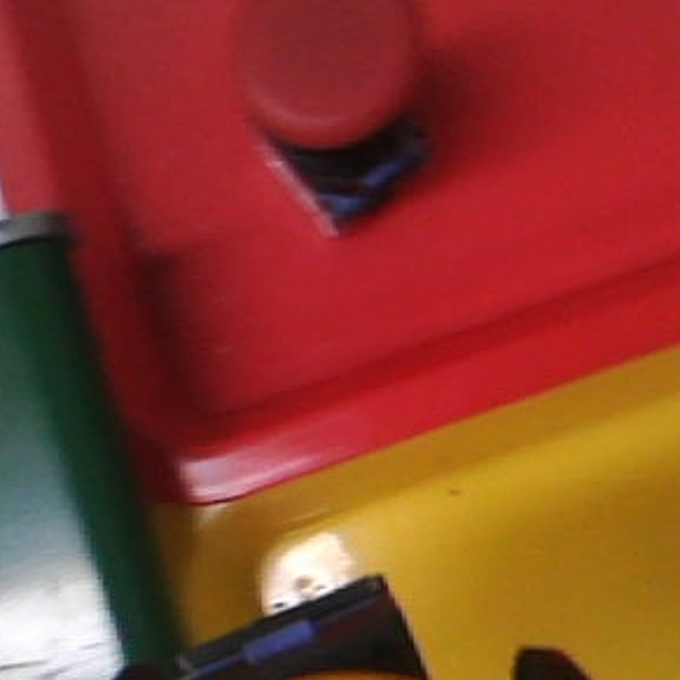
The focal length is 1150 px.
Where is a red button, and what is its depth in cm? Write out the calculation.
Position in the image: (325, 36)
Edge pixels: (237, 50), (419, 50)
Span in the image = 419 - 237 = 182 px
Real span: about 3.6 cm
Depth = focal length * real span / span in the image = 1150 * 3.6 / 182 = 22.7 cm
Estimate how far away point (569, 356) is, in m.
0.264
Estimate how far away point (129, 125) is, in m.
0.305
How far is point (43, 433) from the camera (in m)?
0.231
